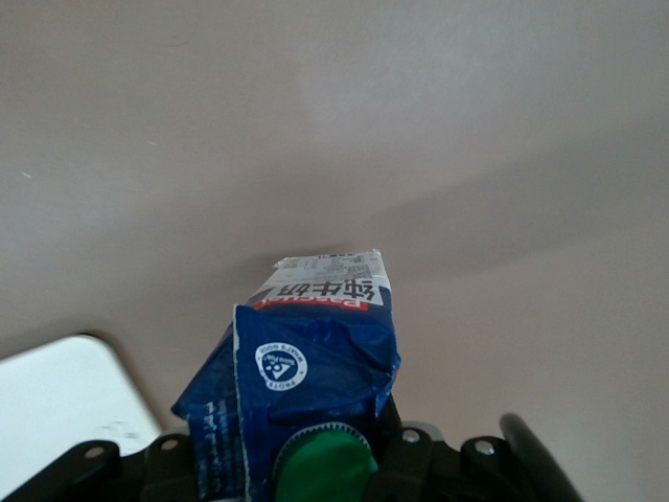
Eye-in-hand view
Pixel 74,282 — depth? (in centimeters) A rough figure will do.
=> 43 cm
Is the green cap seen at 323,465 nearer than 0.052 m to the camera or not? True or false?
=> false
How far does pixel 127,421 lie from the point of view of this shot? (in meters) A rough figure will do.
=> 0.47 m
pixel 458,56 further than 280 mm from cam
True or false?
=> true
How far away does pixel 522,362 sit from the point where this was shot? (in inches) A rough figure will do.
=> 17 in
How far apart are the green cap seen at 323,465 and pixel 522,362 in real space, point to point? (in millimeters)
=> 398 mm
